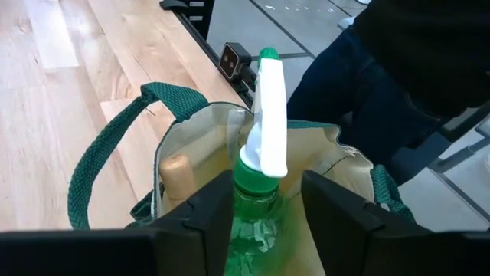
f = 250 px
If the wooden handle at (178, 175) and the green spray bottle at (256, 207) traded places in a tray, with the green spray bottle at (256, 207) moving to where the wooden handle at (178, 175) is, which way in the image would the green spray bottle at (256, 207) move, left or right?
Left
If the image is given a quarter turn counterclockwise, would the wooden handle at (178, 175) end up below or above the green spray bottle at (256, 207)?
Below
